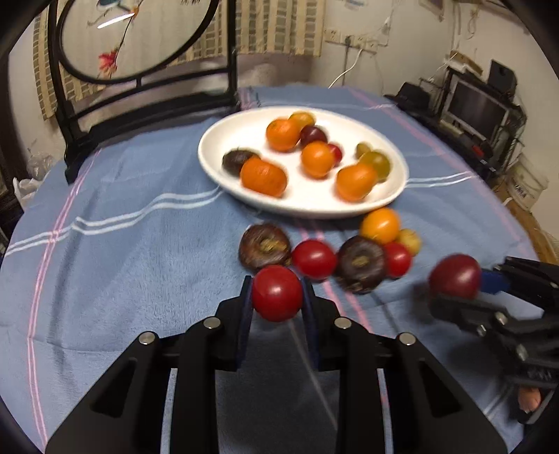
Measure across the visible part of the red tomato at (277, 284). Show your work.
True span ≈ 3.1 cm
Opposite edges: (277, 264), (277, 322)
Apparent span = 322 - 264 = 58 px
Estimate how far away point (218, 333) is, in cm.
7.3
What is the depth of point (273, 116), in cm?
31.6
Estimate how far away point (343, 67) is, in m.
0.880
